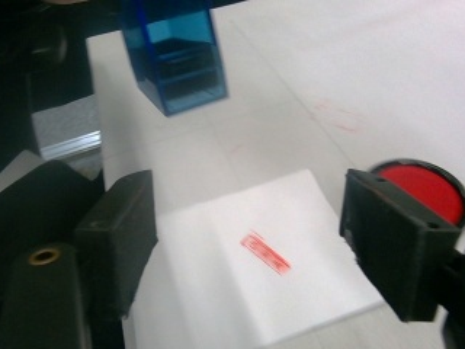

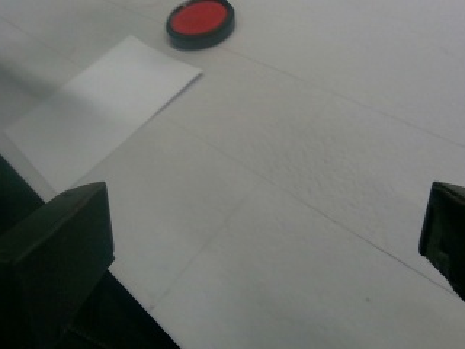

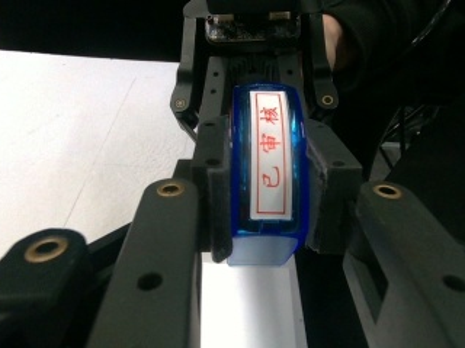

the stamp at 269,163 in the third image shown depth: 10 cm.
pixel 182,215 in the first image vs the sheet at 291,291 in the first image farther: Pixel 182,215 in the first image.
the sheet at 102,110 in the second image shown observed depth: 28 cm.
